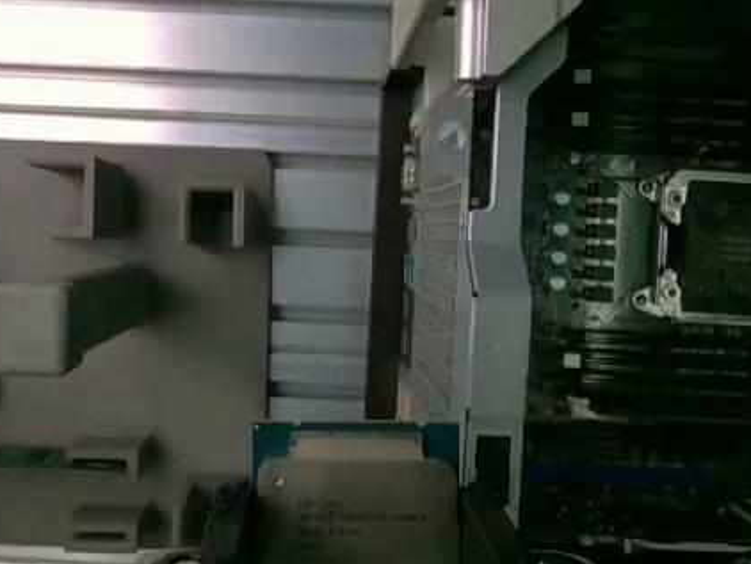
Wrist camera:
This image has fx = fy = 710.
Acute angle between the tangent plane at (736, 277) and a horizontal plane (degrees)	2 degrees
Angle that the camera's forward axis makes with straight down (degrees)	6 degrees
